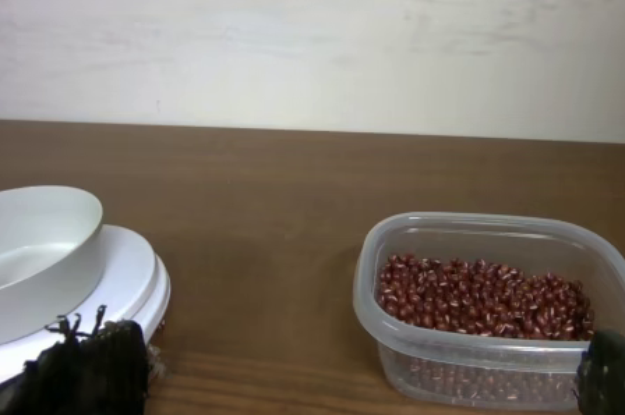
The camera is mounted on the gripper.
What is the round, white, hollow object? It is a bowl.
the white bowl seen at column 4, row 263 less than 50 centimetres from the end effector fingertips yes
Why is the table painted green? The table isn't green; it is brown with a wood look.
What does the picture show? A brown wooden surface against a pale wall holds a clear plastic container of small dark red beans and a white bowl on a round white base, with black gripper parts at the lower edges.
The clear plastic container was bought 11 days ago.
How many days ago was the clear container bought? It was bought 11 days ago.
